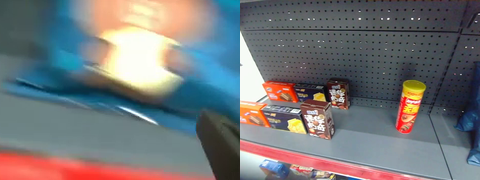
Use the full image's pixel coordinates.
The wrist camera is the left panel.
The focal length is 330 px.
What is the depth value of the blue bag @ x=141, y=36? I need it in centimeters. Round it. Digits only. 26
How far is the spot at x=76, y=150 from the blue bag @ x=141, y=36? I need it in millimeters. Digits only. 99
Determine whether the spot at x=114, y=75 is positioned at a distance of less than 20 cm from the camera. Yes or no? no
